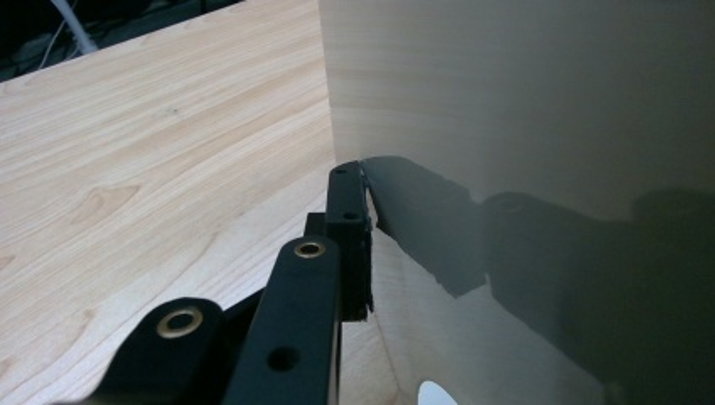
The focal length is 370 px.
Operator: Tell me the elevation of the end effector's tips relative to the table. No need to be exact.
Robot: 7 cm
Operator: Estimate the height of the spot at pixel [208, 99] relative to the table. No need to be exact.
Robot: 0 cm
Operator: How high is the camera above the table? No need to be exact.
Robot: 16 cm
